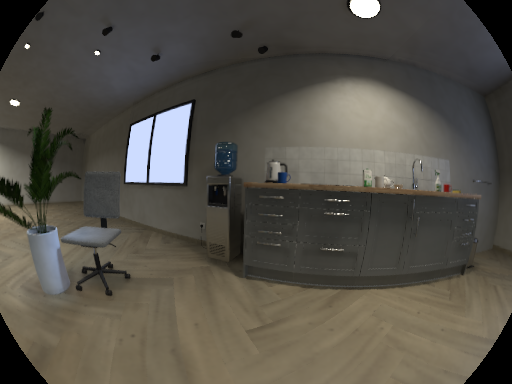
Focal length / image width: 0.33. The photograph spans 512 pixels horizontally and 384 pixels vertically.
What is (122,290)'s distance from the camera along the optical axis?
92.4 cm

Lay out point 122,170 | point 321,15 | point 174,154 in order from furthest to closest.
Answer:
point 122,170 → point 174,154 → point 321,15

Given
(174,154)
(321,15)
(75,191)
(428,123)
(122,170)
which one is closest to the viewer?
(321,15)

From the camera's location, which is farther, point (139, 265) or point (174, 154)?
point (174, 154)

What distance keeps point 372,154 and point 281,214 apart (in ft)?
4.231

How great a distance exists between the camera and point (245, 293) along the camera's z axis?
4.035 feet

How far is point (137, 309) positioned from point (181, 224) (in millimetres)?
1732

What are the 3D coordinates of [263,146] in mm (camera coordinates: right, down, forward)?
(91, -550, 2010)

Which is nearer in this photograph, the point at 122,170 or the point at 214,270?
the point at 214,270

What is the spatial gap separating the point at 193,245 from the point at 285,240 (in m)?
1.514

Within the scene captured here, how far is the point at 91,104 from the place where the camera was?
7.757 feet

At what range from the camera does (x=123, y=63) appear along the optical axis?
1.563m

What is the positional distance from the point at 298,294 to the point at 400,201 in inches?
45.05

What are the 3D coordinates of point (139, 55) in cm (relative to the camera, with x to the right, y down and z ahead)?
(-173.9, -203.8, 152.5)

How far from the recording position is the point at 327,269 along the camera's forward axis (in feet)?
4.076

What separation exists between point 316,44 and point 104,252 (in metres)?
3.827

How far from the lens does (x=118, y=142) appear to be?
3.218 metres

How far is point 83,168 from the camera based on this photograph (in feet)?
14.825

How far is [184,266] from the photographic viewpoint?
159.8 cm

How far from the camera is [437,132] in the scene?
1221 mm

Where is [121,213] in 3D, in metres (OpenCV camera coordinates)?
(-3.190, 0.510, 3.142)

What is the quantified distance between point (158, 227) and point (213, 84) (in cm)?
258.4

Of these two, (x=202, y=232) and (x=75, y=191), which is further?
(x=75, y=191)
